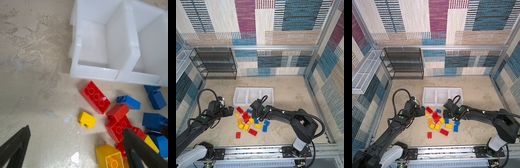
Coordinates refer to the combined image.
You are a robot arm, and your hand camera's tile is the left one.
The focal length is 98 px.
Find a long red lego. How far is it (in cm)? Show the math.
Position in the image: (96, 97)
Edge pixels: (85, 86), (106, 110)
Size in pixels = √((106 - 85)² + (110 - 86)²) = 32 px
Actual size ≈ 6.5 cm
Distance from the camera = focal length × actual size / size in pixels = 98 × 6.5 / 32 = 19.9 cm
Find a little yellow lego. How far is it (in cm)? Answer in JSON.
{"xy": [86, 119], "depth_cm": 19.9}
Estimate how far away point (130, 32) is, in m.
0.20
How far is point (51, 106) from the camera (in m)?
0.20
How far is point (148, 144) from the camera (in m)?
0.20
